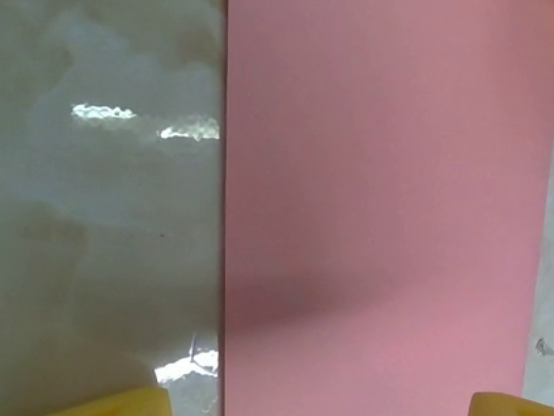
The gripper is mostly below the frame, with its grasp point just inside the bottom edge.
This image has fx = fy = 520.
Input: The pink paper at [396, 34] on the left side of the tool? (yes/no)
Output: No.
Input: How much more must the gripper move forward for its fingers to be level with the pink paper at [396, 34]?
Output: Approximately 43mm.
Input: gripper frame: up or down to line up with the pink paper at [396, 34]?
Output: Up.
